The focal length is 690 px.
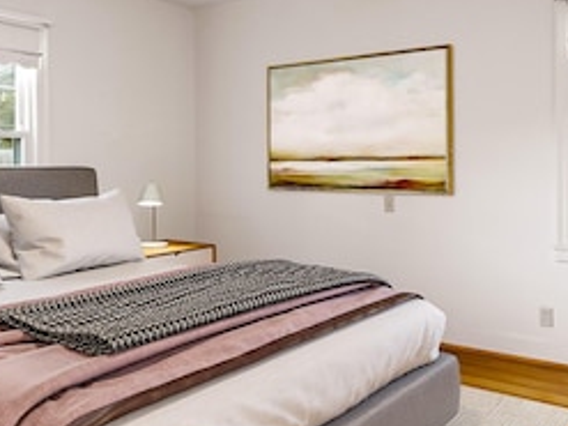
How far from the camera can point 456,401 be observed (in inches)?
124

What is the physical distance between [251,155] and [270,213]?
19.3 inches

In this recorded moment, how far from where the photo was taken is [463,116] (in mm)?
4553

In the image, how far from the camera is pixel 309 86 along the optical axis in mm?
5179

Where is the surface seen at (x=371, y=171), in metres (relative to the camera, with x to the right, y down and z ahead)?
(0.60, -0.28, 4.93)

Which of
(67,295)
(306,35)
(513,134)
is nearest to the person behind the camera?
(67,295)

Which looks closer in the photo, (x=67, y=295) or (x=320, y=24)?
(x=67, y=295)

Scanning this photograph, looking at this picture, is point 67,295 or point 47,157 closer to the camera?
point 67,295

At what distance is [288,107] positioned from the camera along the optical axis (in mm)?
5280

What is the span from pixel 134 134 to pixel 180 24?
107 cm

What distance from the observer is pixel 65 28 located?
15.2 ft

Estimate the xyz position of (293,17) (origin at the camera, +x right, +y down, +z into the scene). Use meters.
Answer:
(0.05, -1.45, 5.24)

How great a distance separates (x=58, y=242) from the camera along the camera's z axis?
346 cm

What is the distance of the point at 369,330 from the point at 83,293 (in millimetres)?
1149

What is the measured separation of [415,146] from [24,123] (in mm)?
2607

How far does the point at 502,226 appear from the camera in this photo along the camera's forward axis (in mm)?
4438

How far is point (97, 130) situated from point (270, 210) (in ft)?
4.79

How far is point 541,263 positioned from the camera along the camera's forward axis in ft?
14.2

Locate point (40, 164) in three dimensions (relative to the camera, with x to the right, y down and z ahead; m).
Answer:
(-1.63, -0.32, 4.47)

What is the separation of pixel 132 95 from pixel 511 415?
344 centimetres

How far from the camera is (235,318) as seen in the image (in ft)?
7.84

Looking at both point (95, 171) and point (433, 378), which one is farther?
point (95, 171)

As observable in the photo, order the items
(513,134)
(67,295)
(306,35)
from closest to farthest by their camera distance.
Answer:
(67,295) → (513,134) → (306,35)
